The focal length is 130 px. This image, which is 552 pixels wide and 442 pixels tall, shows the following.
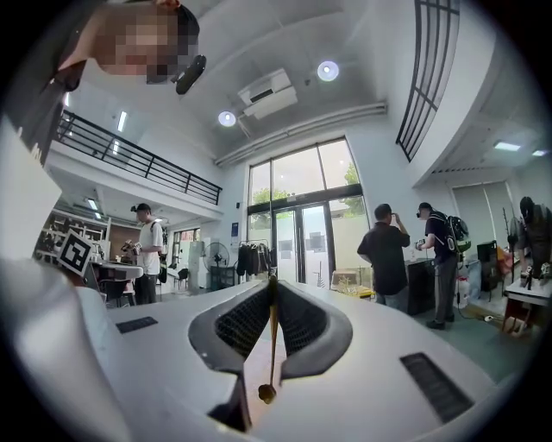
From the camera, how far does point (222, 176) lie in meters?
4.784

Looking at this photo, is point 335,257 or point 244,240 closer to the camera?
point 335,257

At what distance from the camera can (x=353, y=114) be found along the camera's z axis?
2659mm

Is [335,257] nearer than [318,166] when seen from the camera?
Yes

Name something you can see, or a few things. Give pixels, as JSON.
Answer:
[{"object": "thin golden spoon", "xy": [272, 337]}]

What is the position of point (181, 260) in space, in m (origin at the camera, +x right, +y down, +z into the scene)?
(-4.370, 1.965, 5.104)

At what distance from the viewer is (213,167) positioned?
443.3cm

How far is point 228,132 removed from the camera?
4326 mm

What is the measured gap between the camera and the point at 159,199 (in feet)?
8.289

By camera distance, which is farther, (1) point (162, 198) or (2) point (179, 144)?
(2) point (179, 144)

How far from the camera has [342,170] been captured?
10.212 ft

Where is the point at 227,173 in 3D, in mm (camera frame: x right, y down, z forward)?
(-1892, -1712, 4751)

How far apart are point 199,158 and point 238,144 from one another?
1.594 metres

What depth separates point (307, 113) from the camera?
343.6 centimetres

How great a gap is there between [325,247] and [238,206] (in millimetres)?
2840

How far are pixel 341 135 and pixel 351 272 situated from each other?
3692mm

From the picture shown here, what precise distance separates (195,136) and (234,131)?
1449 millimetres

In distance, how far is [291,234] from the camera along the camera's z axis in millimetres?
3402
